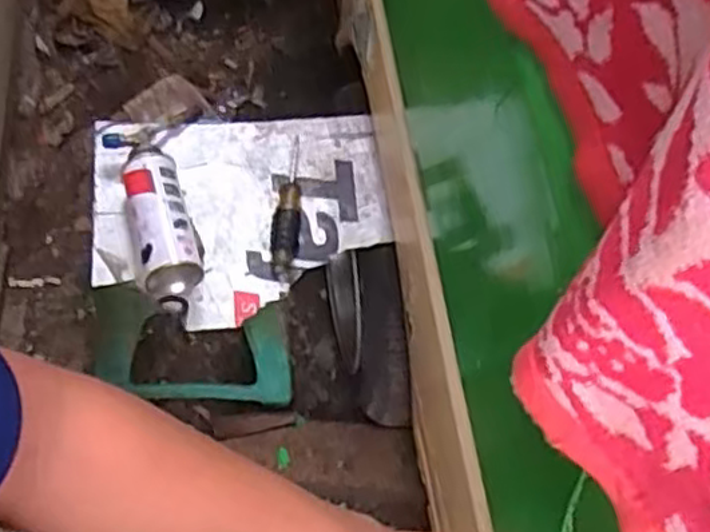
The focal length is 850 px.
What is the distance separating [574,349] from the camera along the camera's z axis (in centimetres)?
39.2

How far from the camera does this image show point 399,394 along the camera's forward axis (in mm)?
1139

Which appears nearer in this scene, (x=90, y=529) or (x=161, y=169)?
(x=90, y=529)

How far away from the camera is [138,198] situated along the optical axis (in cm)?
95.4

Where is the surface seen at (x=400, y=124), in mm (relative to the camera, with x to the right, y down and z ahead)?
(53, -175, 1065)

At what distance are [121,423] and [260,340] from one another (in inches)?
33.15

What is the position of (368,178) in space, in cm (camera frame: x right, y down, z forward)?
(1.4, -10.9, 106.8)

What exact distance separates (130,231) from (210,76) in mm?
718

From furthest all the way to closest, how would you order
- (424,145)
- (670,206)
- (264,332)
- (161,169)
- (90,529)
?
1. (264,332)
2. (424,145)
3. (161,169)
4. (90,529)
5. (670,206)

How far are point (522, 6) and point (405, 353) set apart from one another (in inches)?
24.66

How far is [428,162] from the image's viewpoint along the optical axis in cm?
111.9

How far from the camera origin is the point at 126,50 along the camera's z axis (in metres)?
1.60

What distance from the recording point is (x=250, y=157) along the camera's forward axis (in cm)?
106.9

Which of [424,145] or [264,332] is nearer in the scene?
[424,145]

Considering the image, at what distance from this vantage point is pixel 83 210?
4.944 ft

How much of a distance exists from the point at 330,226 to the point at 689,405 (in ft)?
2.30

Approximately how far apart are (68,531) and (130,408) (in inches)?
2.63

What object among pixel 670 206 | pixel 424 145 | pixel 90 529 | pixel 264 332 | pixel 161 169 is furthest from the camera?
pixel 264 332

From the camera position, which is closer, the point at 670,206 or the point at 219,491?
the point at 670,206

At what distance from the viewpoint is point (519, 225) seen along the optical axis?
1.03 m

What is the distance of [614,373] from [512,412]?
883 mm

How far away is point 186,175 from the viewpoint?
3.428ft

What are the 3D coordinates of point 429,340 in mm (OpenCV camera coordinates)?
(90, 92, 1056)
